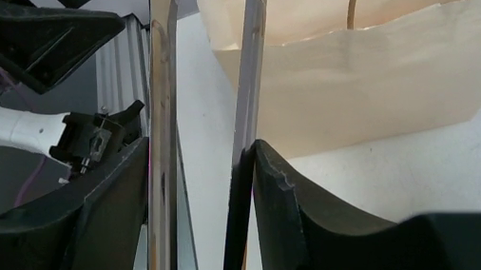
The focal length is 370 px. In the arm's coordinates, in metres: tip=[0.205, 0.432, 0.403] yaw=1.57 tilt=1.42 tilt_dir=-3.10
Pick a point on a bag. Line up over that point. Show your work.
Bag: at (420, 52)
Going straight down, the gripper lands at: (295, 265)
Offset right in the image ≈ 0.129 m
Offset up in the image ≈ 0.112 m
Image right, in the arm's axes = (cos(yaw), sin(yaw)) = (cos(1.57), sin(1.57)) = (0.001, 1.000)
Image up, in the arm's axes = (-sin(yaw), cos(yaw)) = (-1.000, 0.001)
Move = offset right × image right + offset up × image up = 0.129 × (0.001, 1.000) + 0.112 × (-1.000, 0.001) = (-0.112, 0.129) m
Target = tip + move = (0.205, 0.432) + (-0.112, 0.129) = (0.093, 0.561) m
Length of the move = √((-0.112)² + 0.129²) = 0.171 m
Lined up before the move (within 0.02 m)? 0.171 ≥ 0.02, so no
